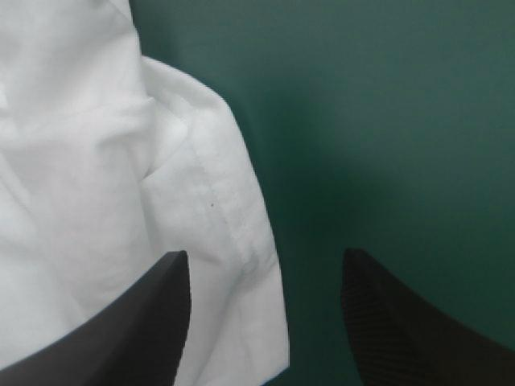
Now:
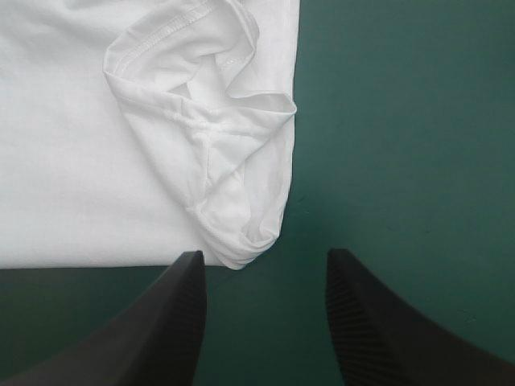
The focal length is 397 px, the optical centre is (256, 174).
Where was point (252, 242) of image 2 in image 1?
out of view
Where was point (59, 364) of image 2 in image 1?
on the gripper
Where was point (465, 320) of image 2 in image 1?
out of view
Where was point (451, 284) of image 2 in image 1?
out of view
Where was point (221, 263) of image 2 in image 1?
out of view
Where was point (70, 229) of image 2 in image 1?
out of view
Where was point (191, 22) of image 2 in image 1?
out of view
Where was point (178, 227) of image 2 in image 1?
out of view
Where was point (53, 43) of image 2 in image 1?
out of view
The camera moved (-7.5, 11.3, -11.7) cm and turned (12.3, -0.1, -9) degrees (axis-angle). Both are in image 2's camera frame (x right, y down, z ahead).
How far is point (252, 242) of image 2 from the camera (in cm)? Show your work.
Match in image 1: out of view, so can't triangulate
Depth ≈ 27.4 cm
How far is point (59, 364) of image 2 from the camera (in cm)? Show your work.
Match in image 1: it moves with the camera, so can't triangulate
Depth ≈ 6.6 cm
